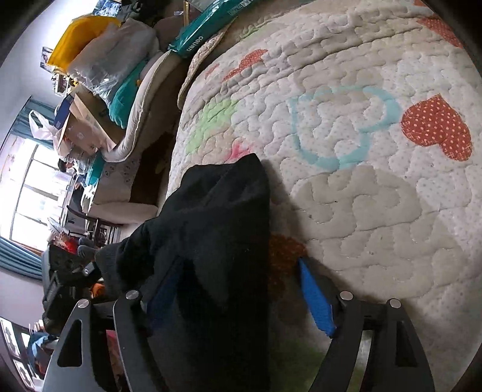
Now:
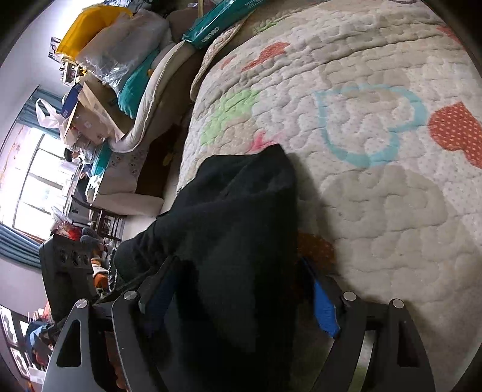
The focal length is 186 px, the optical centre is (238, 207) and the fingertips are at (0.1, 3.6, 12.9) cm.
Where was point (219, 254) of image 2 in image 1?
[202, 257]
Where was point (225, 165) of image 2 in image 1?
[206, 174]
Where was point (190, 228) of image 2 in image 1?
[173, 232]
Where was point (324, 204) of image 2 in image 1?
[295, 208]
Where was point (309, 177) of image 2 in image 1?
[281, 182]
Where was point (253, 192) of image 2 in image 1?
[231, 199]
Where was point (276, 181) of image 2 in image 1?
[250, 189]
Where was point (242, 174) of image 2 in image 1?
[221, 183]
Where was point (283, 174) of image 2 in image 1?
[257, 182]
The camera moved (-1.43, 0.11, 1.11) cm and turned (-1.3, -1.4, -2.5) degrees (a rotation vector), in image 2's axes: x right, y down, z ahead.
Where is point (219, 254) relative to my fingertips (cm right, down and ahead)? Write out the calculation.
In image 1: (202, 257)
Lens distortion: too large to triangulate
Depth by eye ≈ 11.1 cm
Right of the camera = (x − centre x) × depth / focal length = (219 − 238) × 11.1 / 186 = -1.1 cm
Down from the camera = (y − centre y) × depth / focal length = (254 − 207) × 11.1 / 186 = 2.8 cm
Offset = (right, down, depth) − fingertips = (-1.1, 2.8, 11.1) − (0.1, 3.6, 12.9) = (-1.2, -0.8, -1.8) cm
Between the fingers? maybe
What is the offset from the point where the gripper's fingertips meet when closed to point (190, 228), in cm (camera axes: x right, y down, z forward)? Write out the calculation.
In image 1: (173, 232)
Lens distortion: too large to triangulate
Depth by eye ≈ 12.8 cm
Right of the camera = (x − centre x) × depth / focal length = (190 − 238) × 12.8 / 186 = -3.3 cm
Down from the camera = (y − centre y) × depth / focal length = (228 − 207) × 12.8 / 186 = 1.4 cm
Offset = (right, down, depth) − fingertips = (-3.3, 1.4, 12.8) − (0.1, 3.6, 12.9) = (-3.4, -2.2, -0.1) cm
Between the fingers? no
